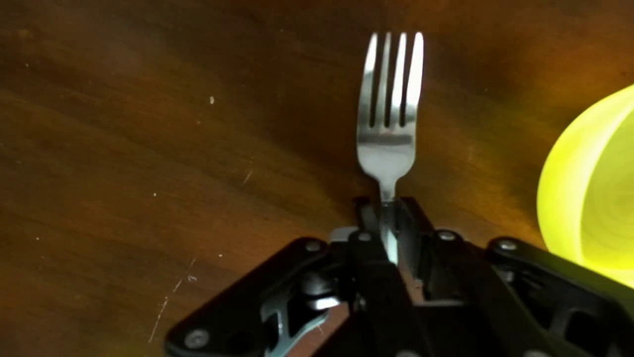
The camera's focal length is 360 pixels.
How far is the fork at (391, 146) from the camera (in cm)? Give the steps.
Physical size ≈ 2.7 cm
Edges: (356, 143), (414, 148)
Size in the image = √((414 − 356)² + (148 − 143)²) = 58 px
Distance = focal length × physical size ÷ size in the image = 360 × 2.7 ÷ 58 = 16.8 cm
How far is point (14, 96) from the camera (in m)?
0.172
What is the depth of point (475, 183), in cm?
17.6
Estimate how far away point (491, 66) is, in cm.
16.7
